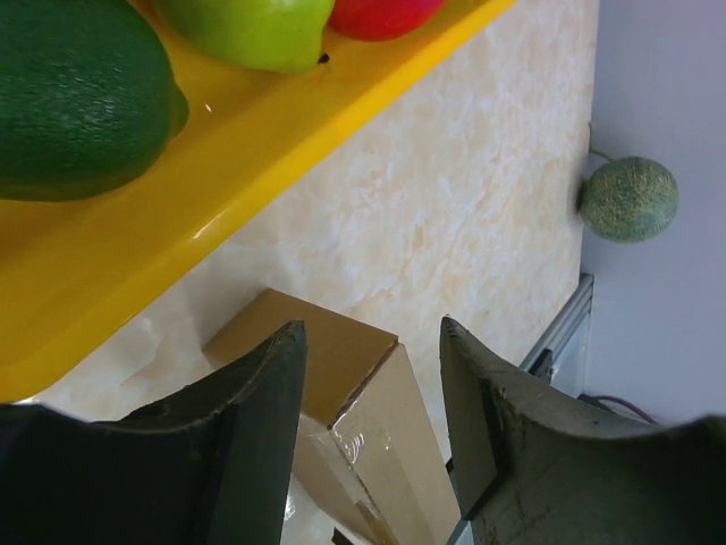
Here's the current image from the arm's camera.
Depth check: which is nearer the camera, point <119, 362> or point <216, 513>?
Point <216, 513>

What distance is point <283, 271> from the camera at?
Around 0.257 m

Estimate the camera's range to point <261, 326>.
Around 0.225 m

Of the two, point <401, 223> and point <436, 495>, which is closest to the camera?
Point <436, 495>

